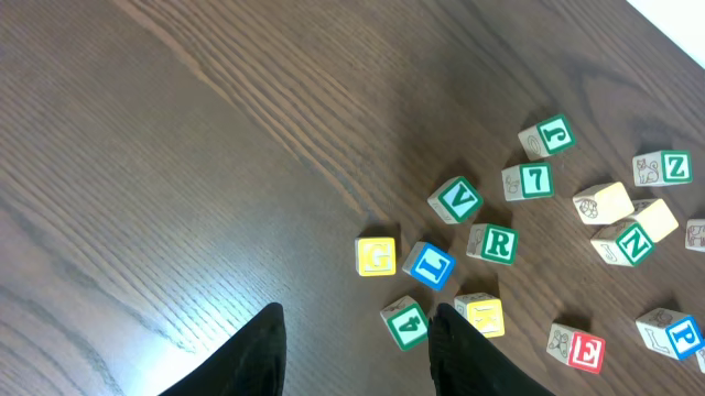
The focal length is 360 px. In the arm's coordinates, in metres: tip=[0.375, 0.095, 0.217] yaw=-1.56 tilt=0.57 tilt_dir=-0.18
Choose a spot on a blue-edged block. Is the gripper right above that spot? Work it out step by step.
Blue-edged block: at (430, 264)
Where the gripper would land: (323, 262)
Error right in the picture: about 0.086 m
Error up in the picture: about 0.001 m
Picture right, in the arm's axes = (cos(yaw), sin(yaw)) = (cos(-1.56), sin(-1.56)) = (0.011, -1.000)
Picture up, in the arm's axes = (-sin(yaw), cos(yaw)) = (1.000, 0.011)
Move = error right * picture right + error up * picture up = 0.086 * (0.011, -1.000) + 0.001 * (1.000, 0.011) = (0.002, -0.086) m
Target = tip + move = (0.375, 0.095) + (0.002, -0.086) = (0.377, 0.009) m
Length of the move = sqrt(0.002^2 + (-0.086)^2) = 0.086 m
Lined up (within 0.02 m)? 0.086 >= 0.02, so no
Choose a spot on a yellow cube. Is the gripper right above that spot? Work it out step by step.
Yellow cube: at (376, 251)
Where the gripper would land: (323, 262)
Error right in the picture: about 0.041 m
Error up in the picture: about 0.012 m
Picture right, in the arm's axes = (cos(yaw), sin(yaw)) = (cos(-1.56), sin(-1.56)) = (0.011, -1.000)
Picture up, in the arm's axes = (-sin(yaw), cos(yaw)) = (1.000, 0.011)
Move = error right * picture right + error up * picture up = 0.041 * (0.011, -1.000) + 0.012 * (1.000, 0.011) = (0.012, -0.041) m
Target = tip + move = (0.375, 0.095) + (0.012, -0.041) = (0.387, 0.054) m
Length of the move = sqrt(0.012^2 + (-0.041)^2) = 0.043 m
Lined up (within 0.02 m)? 0.043 >= 0.02, so no
